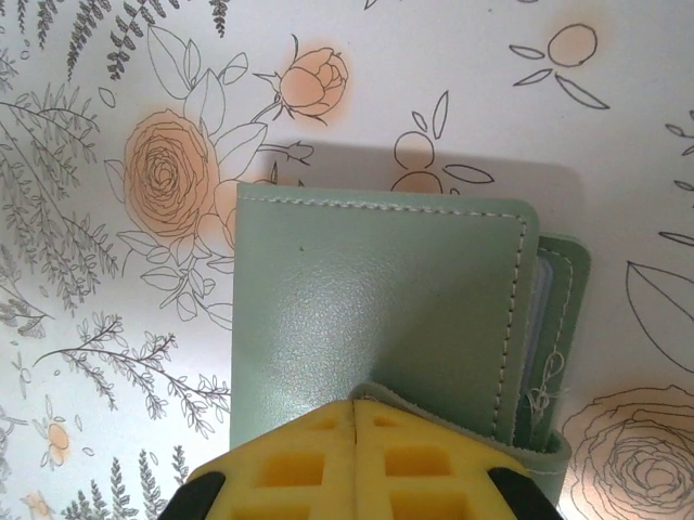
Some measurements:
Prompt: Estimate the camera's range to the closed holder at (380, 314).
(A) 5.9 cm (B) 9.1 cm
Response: B

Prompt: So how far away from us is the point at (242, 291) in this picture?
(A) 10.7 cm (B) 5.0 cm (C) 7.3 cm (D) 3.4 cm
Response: A

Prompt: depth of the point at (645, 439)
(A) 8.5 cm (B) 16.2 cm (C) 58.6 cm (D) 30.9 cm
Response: A

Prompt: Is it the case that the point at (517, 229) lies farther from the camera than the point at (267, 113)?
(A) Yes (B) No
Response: B

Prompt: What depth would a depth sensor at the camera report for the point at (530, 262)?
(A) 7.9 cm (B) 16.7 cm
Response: A

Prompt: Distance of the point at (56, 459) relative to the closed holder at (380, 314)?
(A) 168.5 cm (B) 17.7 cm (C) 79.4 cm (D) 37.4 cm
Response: B

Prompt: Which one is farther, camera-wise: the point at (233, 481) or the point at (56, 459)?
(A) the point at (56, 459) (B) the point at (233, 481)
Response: A

